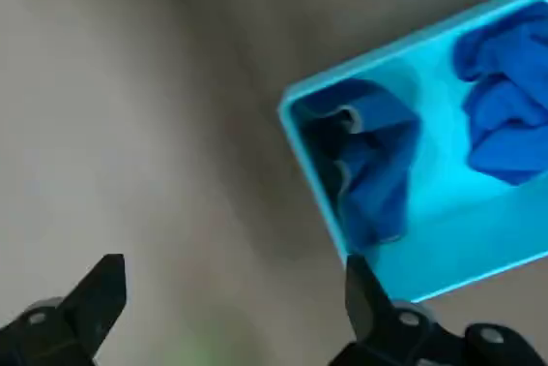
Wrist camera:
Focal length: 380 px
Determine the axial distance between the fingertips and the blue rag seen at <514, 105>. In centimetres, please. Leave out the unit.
23.3
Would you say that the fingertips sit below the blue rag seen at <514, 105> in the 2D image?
yes
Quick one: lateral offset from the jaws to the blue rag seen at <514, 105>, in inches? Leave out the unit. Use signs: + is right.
+10.4
